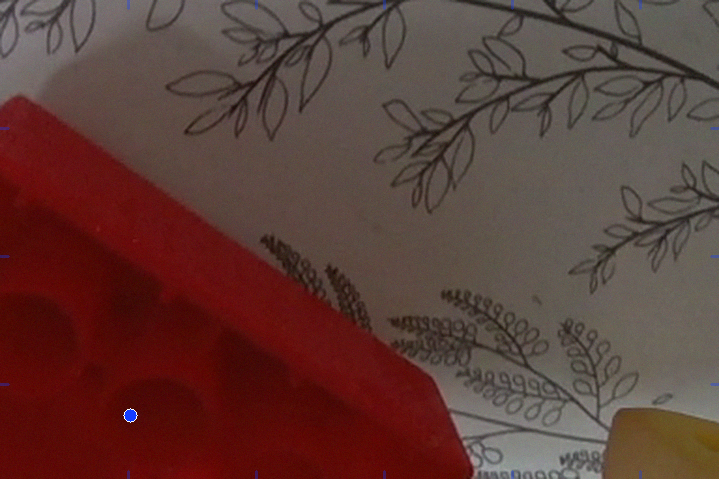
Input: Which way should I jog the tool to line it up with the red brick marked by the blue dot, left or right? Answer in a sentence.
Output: Pretty sure it's left.
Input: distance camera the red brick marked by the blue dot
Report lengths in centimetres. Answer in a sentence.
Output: The camera is 7.8 centimetres from the red brick marked by the blue dot.
